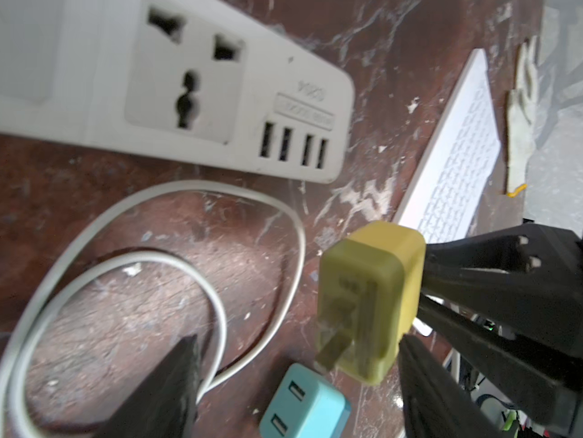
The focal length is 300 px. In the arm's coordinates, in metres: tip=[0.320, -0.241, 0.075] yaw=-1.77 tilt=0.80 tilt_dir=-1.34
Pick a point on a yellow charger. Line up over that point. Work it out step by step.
Yellow charger: pixel (370, 271)
Going straight down, the gripper lands at: (210, 283)
Gap right in the picture ~ 0.021 m
Gap up in the picture ~ 0.022 m
Picture right, in the arm's axes = (cos(yaw), sin(yaw)) = (cos(-1.77), sin(-1.77)) = (-0.198, -0.980)
Picture up, in the arm's axes = (-sin(yaw), cos(yaw)) = (0.980, -0.198)
Move = gap right * picture right + gap up * picture up = 0.021 * (-0.198, -0.980) + 0.022 * (0.980, -0.198) = (0.017, -0.025) m
New position = tip + move = (0.320, -0.241) + (0.017, -0.025) = (0.337, -0.266) m
Distance to move = sqrt(0.017**2 + (-0.025)**2) = 0.030 m
Lined up before the move (within 0.02 m)? 0.030 >= 0.02, so no
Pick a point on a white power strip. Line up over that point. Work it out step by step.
White power strip: pixel (35, 33)
Going straight down, the gripper lands at: (210, 283)
Gap right in the picture ~ -0.052 m
Gap up in the picture ~ 0.084 m
Picture right, in the arm's axes = (cos(yaw), sin(yaw)) = (cos(-1.77), sin(-1.77)) = (-0.198, -0.980)
Picture up, in the arm's axes = (-sin(yaw), cos(yaw)) = (0.980, -0.198)
Move = gap right * picture right + gap up * picture up = -0.052 * (-0.198, -0.980) + 0.084 * (0.980, -0.198) = (0.093, 0.034) m
New position = tip + move = (0.320, -0.241) + (0.093, 0.034) = (0.413, -0.207) m
Distance to move = sqrt(0.093**2 + 0.034**2) = 0.099 m
Lined up before the move (within 0.02 m)? 0.099 >= 0.02, so no
